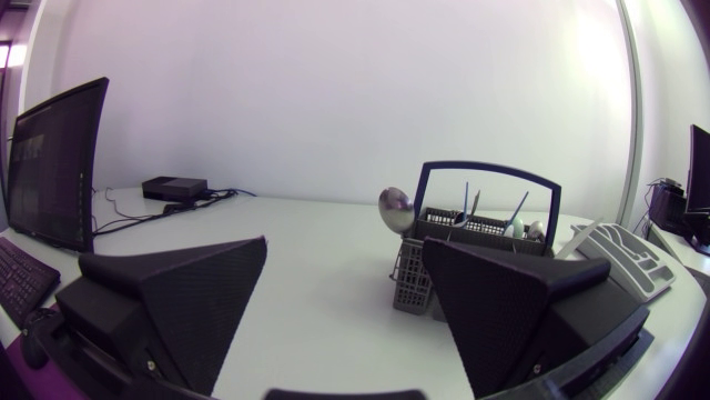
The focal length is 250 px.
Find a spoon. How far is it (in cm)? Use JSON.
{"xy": [395, 205], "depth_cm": 32.0}
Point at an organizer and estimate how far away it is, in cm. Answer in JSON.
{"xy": [492, 239], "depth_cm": 28.6}
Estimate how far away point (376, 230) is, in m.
0.61
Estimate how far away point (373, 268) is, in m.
0.44
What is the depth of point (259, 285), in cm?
36.5
